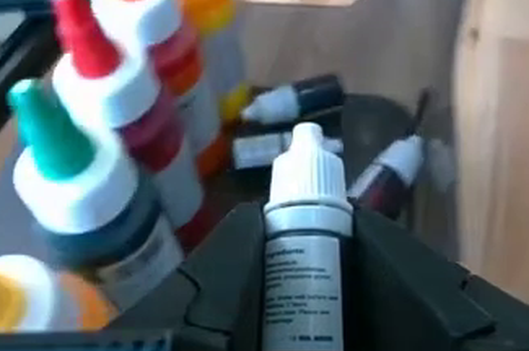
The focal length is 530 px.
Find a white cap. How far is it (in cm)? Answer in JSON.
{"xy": [306, 205], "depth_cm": 10.1}
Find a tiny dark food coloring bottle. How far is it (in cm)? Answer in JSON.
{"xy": [310, 338], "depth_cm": 8.7}
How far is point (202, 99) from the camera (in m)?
0.211
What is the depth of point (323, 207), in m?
0.101
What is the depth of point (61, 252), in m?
0.137
